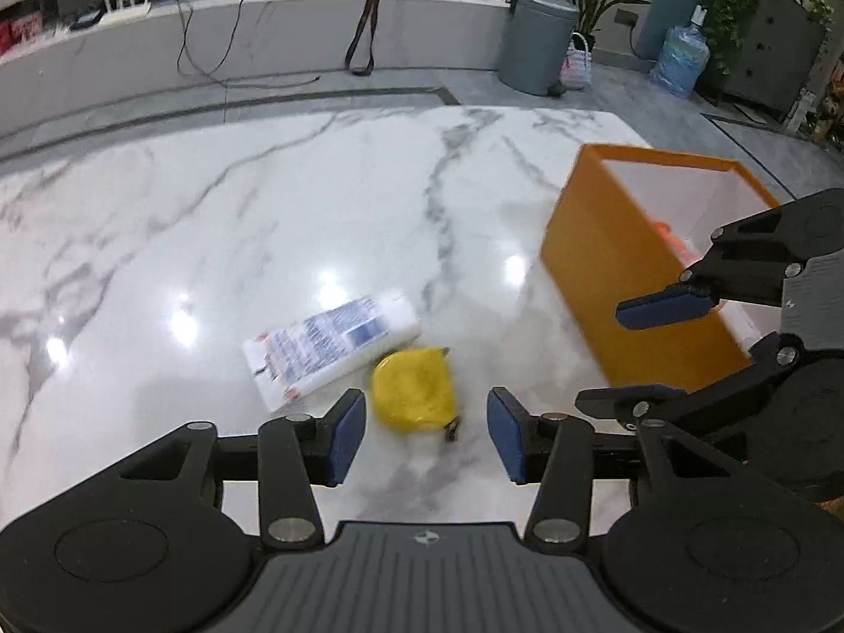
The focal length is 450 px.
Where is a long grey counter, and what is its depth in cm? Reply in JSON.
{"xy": [242, 32], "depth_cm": 131.1}
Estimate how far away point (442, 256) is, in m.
0.382
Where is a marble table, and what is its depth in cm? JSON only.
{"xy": [181, 249], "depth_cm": 34.2}
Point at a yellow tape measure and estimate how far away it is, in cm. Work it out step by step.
Location: (415, 392)
Endpoints: (407, 348), (418, 433)
Apparent size = √((418 − 407)² + (433 − 348)²) = 86 px
Actual size ≈ 5.4 cm
Depth = focal length × actual size / apparent size = 450 × 5.4 / 86 = 28.3 cm
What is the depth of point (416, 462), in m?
0.261
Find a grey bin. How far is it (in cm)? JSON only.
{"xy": [536, 42], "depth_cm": 152.4}
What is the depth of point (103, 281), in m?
0.308
